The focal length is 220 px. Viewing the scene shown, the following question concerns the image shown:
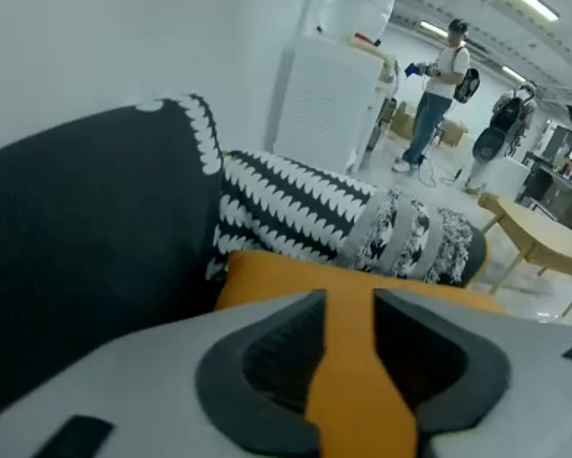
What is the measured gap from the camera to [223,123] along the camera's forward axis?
494 millimetres

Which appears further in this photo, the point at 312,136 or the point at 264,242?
the point at 312,136

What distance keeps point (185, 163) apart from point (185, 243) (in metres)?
0.113

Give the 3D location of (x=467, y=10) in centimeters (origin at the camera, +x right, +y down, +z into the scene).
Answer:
(298.8, -382.6, 182.4)

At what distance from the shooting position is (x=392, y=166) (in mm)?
2053

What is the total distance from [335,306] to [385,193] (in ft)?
0.740

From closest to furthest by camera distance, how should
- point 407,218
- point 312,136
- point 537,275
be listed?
point 407,218, point 312,136, point 537,275

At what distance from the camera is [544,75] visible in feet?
6.121

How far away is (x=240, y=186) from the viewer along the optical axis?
38.2 centimetres

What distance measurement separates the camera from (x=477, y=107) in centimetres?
335.3

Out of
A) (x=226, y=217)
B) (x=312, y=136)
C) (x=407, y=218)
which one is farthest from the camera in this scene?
(x=312, y=136)

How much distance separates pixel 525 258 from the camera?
67.0 centimetres

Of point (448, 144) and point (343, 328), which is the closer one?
point (343, 328)

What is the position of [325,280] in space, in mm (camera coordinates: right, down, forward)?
(50, 69, 297)

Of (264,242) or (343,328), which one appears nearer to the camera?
(343,328)

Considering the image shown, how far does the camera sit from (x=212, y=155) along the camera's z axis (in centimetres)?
35.8

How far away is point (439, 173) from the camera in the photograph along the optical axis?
234.3cm

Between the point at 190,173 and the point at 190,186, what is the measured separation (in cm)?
1.9

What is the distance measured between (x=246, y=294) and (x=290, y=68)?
2.278ft

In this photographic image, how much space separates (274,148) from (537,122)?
655.4cm

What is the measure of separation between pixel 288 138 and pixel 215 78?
1.242 ft

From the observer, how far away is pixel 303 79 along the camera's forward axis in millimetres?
600

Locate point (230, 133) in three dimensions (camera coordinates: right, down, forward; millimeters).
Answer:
(-151, -234, 547)
